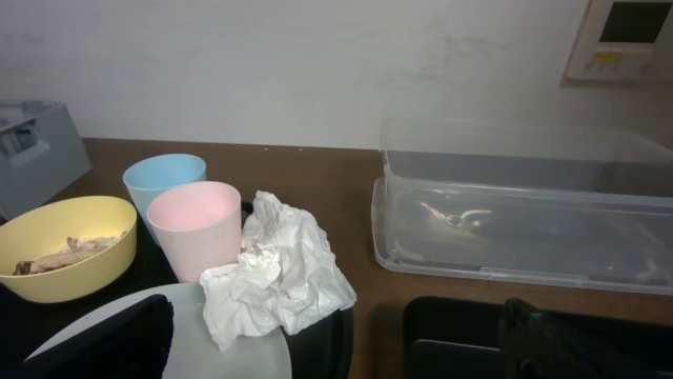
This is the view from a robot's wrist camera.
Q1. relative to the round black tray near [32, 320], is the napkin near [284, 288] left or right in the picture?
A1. right

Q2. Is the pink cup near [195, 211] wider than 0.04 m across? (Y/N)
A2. Y

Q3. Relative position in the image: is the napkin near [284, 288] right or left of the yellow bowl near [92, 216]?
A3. right

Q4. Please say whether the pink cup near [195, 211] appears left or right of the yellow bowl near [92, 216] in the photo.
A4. right

